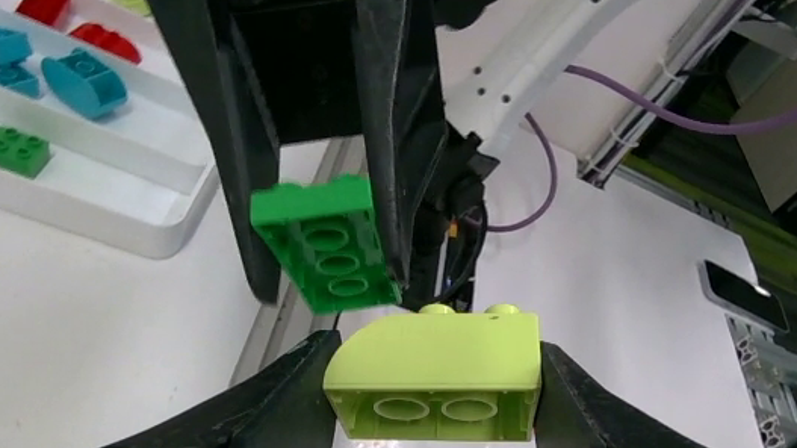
the green lego at pixel [318, 230] aperture needed ... 2.7cm
farther item, the green lego at pixel [318, 230] vs the small green block at pixel [9, 150] ... The small green block
